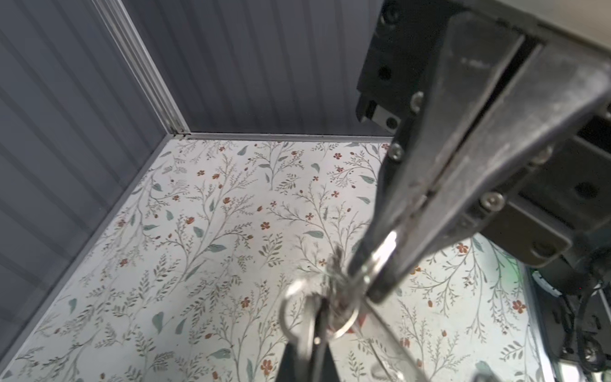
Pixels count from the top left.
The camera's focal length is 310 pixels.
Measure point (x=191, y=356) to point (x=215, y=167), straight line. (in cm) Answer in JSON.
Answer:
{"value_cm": 35.3}
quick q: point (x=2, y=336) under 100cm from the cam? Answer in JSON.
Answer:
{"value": true}
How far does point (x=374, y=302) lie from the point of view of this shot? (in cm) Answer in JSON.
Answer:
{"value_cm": 7.1}
